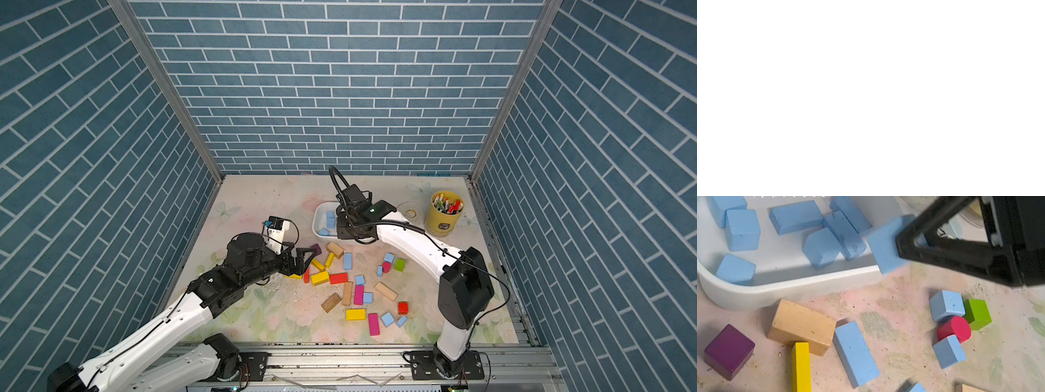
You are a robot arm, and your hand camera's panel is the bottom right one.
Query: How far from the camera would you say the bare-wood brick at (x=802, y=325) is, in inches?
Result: 11.6in
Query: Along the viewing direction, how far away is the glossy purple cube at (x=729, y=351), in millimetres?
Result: 258mm
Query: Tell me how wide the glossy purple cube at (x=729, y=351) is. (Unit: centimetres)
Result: 3.2cm
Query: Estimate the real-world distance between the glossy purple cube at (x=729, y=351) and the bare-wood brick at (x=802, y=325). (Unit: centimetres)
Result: 6.6cm
